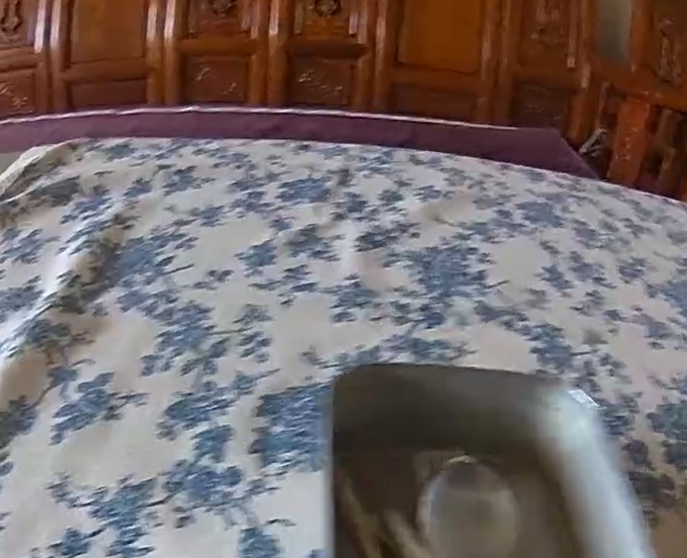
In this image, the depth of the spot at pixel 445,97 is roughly 1.298m.
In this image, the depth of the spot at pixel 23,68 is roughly 1.220m.
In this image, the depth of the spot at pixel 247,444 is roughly 0.285m.
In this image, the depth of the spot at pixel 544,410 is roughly 0.270m.
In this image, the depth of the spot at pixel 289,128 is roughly 1.126m.
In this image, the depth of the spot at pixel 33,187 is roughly 0.548m.
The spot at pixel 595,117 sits 1.221m from the camera.
